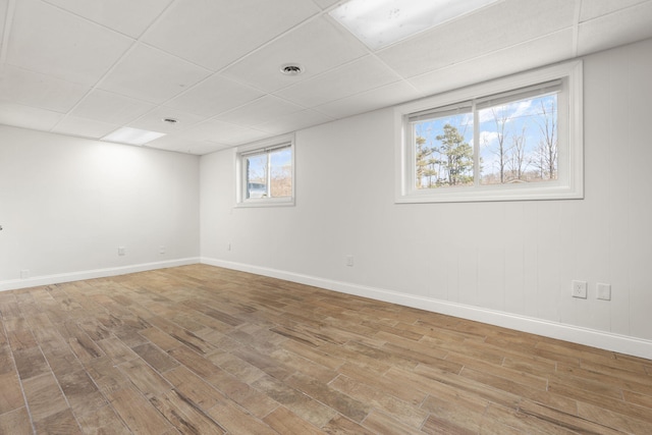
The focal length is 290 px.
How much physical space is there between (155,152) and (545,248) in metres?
6.17

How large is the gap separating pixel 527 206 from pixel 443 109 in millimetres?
1325

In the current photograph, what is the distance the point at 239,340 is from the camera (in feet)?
7.81

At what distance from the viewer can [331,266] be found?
4.02 meters

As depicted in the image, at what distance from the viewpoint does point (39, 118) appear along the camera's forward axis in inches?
146

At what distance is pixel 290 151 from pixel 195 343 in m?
3.19

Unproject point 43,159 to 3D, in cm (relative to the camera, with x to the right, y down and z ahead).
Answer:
(-420, -86, 427)

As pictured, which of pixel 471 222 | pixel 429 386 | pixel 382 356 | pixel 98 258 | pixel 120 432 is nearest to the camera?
pixel 120 432

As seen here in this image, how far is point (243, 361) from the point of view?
2.05 m

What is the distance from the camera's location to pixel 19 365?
200 centimetres

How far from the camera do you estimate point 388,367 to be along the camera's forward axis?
1.97 metres

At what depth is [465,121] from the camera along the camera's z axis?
10.0ft

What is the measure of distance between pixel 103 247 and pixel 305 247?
347 cm

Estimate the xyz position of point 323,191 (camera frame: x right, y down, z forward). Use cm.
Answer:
(-4, -38, 414)

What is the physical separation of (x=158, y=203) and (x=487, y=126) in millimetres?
5574

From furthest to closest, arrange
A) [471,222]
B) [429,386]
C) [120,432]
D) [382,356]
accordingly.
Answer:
[471,222]
[382,356]
[429,386]
[120,432]

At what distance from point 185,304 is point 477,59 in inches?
151

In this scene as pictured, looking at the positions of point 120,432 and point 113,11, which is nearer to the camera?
point 120,432

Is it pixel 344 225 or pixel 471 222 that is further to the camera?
pixel 344 225

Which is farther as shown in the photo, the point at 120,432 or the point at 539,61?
the point at 539,61

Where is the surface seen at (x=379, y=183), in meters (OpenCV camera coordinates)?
(0.66, -0.42, 3.56)

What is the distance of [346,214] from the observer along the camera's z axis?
12.7 ft

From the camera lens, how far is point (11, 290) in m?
3.94
